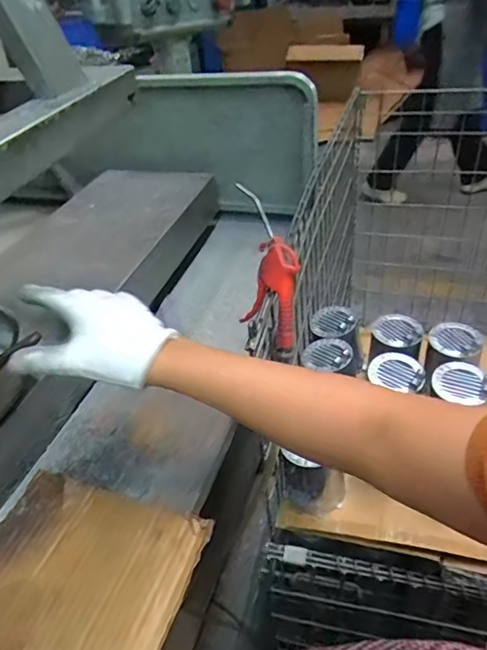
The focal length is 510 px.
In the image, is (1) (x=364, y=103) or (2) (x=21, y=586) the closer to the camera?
(2) (x=21, y=586)

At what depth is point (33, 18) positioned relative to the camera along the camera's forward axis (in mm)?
461

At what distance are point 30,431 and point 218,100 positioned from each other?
659mm

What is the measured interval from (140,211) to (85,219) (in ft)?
0.373

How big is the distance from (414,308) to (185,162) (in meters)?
0.927

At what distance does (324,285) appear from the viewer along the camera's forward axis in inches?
45.58

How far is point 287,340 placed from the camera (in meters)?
0.622

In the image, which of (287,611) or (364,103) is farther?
(364,103)

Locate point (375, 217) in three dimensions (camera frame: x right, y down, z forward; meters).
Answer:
(0.366, -0.297, 1.401)

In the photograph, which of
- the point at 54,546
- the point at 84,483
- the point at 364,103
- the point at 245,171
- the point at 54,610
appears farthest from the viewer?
the point at 364,103

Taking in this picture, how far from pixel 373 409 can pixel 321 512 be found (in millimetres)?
415

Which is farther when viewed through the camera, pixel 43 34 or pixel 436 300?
pixel 436 300

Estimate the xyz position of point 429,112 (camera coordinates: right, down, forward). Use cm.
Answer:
(46.0, -52.4, 124.8)

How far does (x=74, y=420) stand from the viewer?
0.619 metres

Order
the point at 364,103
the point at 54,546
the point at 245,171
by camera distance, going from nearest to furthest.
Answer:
the point at 54,546 < the point at 245,171 < the point at 364,103

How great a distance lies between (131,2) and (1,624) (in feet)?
3.126

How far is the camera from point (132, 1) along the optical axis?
0.902 metres

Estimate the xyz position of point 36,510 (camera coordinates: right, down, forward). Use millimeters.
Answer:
(-212, 189, 517)

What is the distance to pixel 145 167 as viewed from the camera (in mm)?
1100

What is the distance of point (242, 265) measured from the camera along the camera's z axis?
926mm

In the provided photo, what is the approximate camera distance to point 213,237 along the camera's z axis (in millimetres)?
1017

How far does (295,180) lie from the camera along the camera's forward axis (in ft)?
3.283

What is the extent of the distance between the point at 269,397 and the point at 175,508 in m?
0.165
